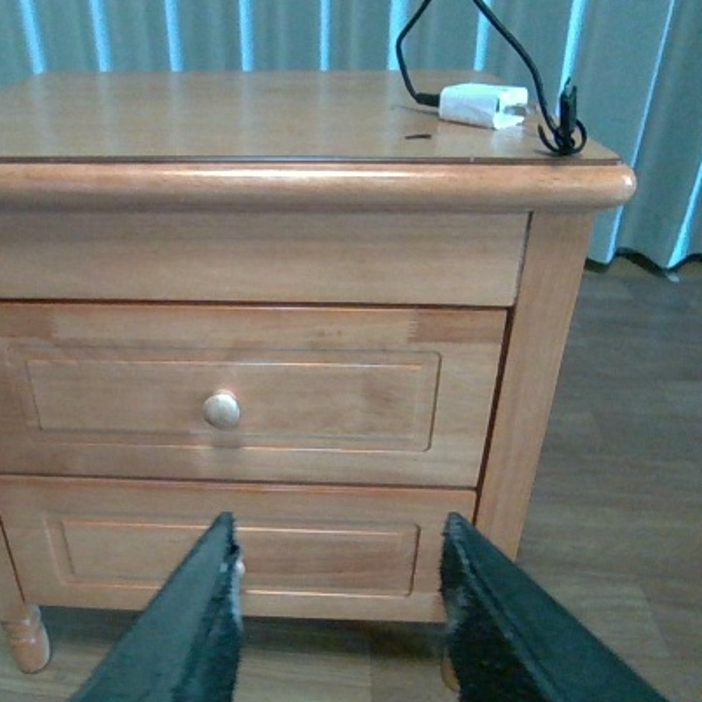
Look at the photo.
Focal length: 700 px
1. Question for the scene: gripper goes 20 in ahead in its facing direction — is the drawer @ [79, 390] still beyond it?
no
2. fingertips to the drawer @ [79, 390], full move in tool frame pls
14 cm left / 18 cm down / 34 cm forward
